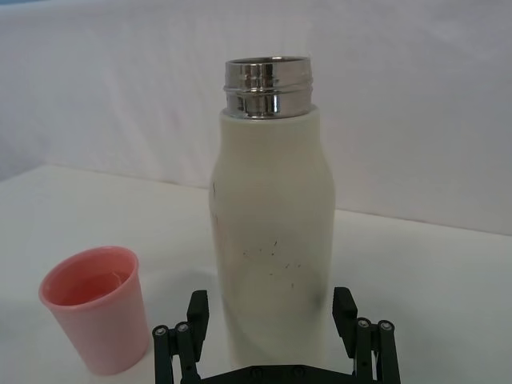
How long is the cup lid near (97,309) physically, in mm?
Estimated 102 millimetres.
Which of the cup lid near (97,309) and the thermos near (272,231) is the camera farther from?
The cup lid is further away.
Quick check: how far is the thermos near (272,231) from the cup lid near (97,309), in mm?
Somewhere around 146 millimetres.
